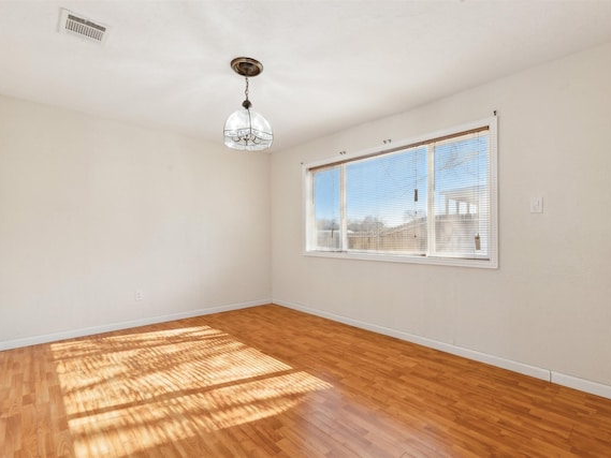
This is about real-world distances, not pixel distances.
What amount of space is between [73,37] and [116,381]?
2.63m

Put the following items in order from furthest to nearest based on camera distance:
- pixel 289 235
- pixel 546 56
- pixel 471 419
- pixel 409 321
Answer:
pixel 289 235, pixel 409 321, pixel 546 56, pixel 471 419

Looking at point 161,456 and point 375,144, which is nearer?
point 161,456

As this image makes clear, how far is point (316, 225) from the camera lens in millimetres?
5019

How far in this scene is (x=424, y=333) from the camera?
3.46 meters

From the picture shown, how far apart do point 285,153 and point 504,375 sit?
4.14 meters

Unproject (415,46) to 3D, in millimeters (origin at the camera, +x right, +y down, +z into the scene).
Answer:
(814, -1357, 2436)

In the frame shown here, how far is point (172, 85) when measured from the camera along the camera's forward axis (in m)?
3.07

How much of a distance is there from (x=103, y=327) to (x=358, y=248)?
329 cm

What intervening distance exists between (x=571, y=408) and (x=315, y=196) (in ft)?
12.1

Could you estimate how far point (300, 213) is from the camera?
5.12 metres

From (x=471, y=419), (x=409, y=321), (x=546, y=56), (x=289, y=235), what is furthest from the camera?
(x=289, y=235)

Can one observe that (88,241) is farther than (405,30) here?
Yes

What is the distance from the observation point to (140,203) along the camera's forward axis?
430 centimetres

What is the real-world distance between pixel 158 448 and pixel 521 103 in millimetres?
3629

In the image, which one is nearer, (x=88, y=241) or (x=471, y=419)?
(x=471, y=419)

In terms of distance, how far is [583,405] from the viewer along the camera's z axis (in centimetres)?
223

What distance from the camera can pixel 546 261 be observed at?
2.64 m

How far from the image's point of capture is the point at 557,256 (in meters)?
2.59

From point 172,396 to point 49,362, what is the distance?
5.02ft

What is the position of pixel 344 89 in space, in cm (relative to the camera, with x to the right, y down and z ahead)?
(37, -135, 317)

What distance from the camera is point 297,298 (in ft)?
16.9

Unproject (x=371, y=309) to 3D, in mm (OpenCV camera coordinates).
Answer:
(805, 991, 4031)
